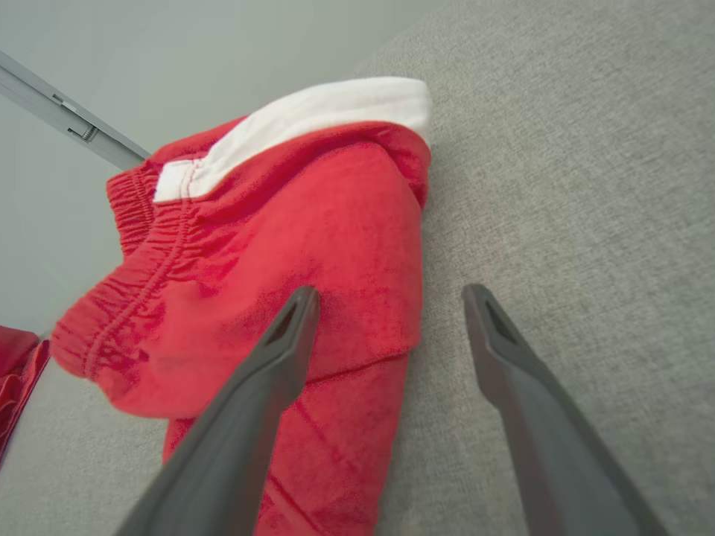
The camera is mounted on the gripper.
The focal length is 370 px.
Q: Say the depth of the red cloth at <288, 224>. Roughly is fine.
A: Approximately 12 centimeters.
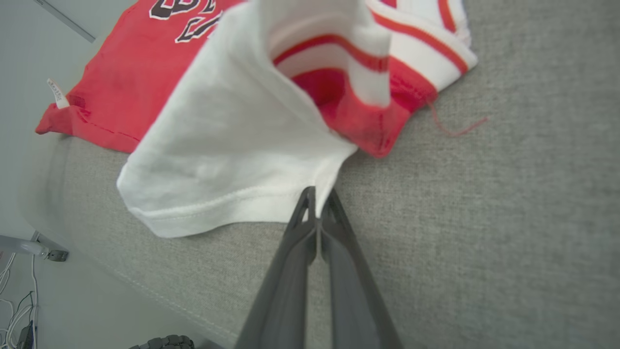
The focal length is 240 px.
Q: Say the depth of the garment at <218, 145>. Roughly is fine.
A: Approximately 9 centimeters.
